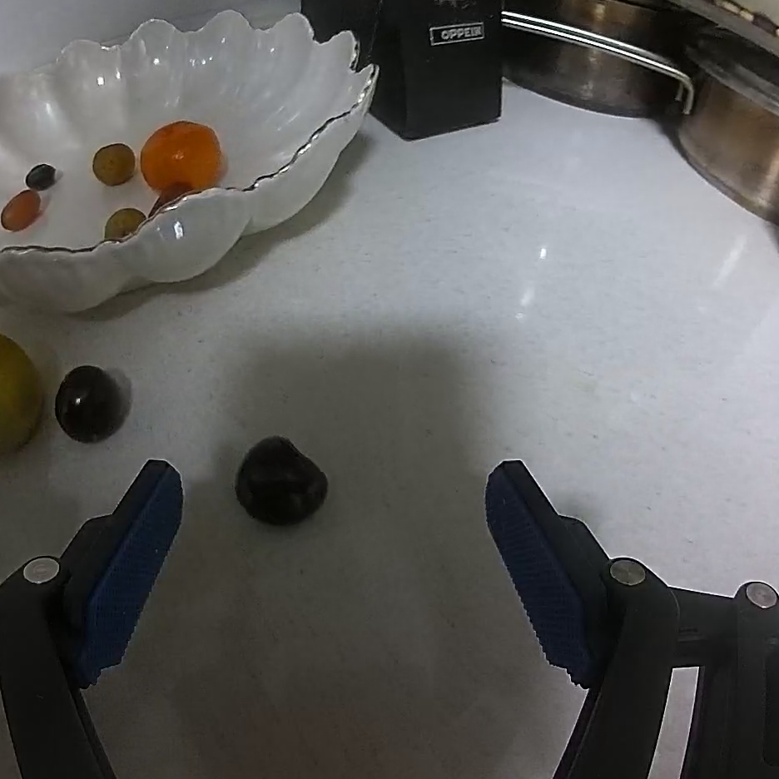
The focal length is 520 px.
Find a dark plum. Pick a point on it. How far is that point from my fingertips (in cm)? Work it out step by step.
Where the fingertips would meet: pixel (337, 466), depth ≈ 12.9 cm
Dark plum: pixel (283, 483), depth ≈ 14.6 cm
Forward = object depth - fingertip depth = 14.6 - 12.9 = 1.7 cm
Right of the fingertips ≈ -1.6 cm
Down from the fingertips ≈ 1.0 cm
Total distance = sqrt(forward^2 + right^2 + down^2) = sqrt(1.7^2 + (-1.6)^2 + 1.0^2) = 2.5 cm
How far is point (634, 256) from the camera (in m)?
0.236
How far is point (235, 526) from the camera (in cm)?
15.7
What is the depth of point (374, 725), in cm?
11.3
